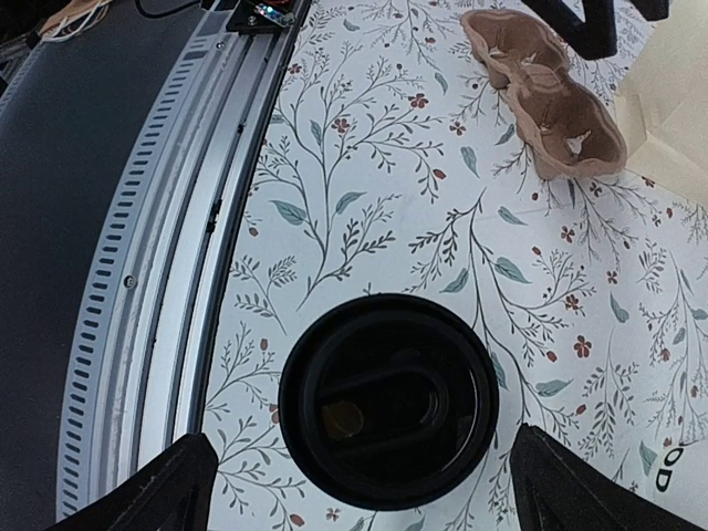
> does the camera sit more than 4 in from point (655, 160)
yes
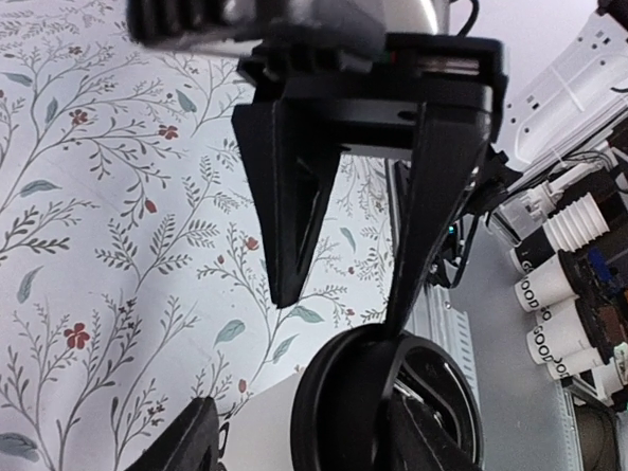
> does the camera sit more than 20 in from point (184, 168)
no
